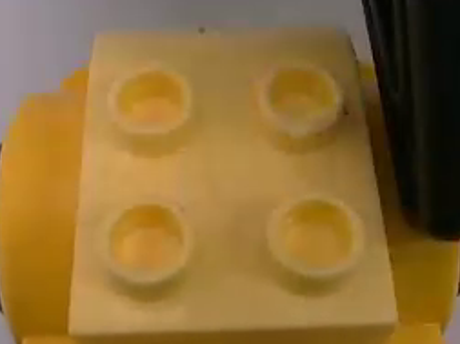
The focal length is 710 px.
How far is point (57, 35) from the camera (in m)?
0.132
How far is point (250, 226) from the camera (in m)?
0.073
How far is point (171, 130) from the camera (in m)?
0.075
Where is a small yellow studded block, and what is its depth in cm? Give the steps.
Position in the image: (230, 232)
Edge pixels: (78, 206), (378, 200)
Apparent size = sqrt((378 - 78)**2 + (206 - 200)**2) = 300 px
True size ~ 3.1 cm
Depth = focal length * true size / apparent size = 710 * 3.1 / 300 = 7.3 cm
